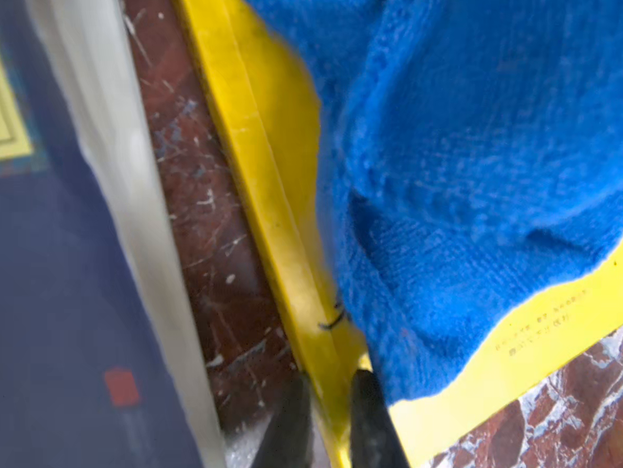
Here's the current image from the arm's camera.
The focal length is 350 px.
Q: fingertip offset to the yellow book at (264, 102) in gripper frame in inches? Answer in JSON. Count right and down and forward as positive.
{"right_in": -0.6, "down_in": -2.7, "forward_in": 0.8}
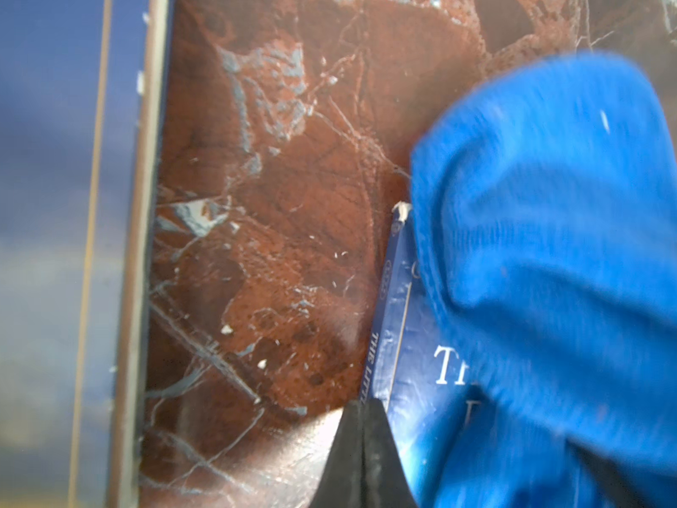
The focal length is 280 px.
Q: fingertip offset to the book at (415, 373) in gripper frame in inches? Answer in JSON. Count right and down and forward as positive.
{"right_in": 0.7, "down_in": -0.1, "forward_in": 0.5}
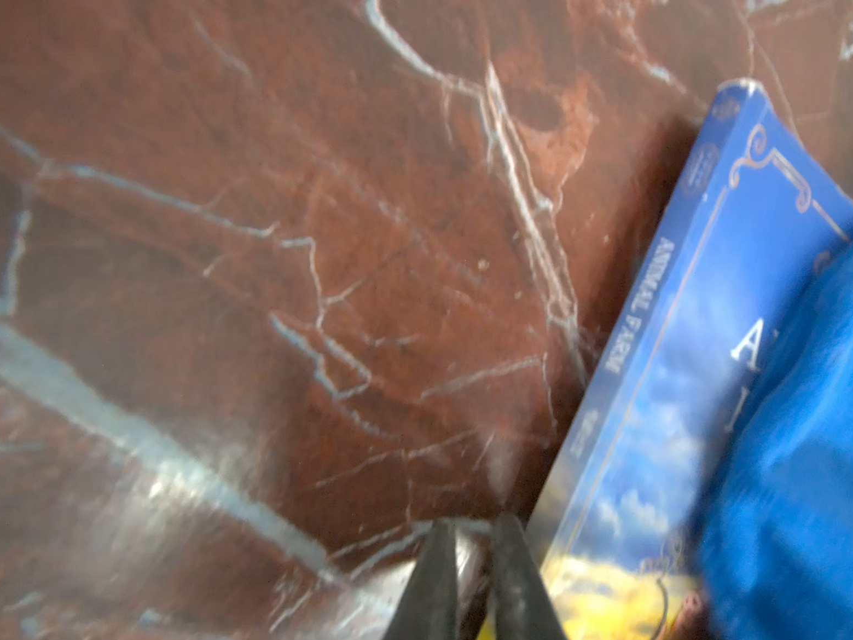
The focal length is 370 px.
Q: fingertip offset to the book at (757, 222) in gripper frame in inches? Answer in JSON. Use signs: + is right and down and forward.
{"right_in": 3.2, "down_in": -2.6, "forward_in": 1.7}
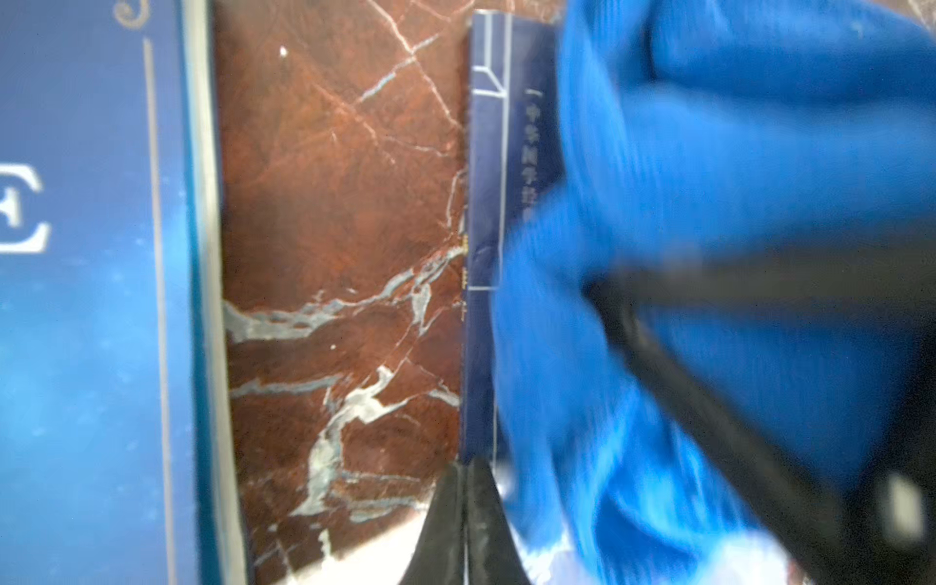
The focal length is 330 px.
Q: fingertip offset to the blue terry cloth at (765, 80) in gripper frame in inches? Answer in JSON. Use signs: + is right and down and forward.
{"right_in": 2.6, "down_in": -3.7, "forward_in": 0.9}
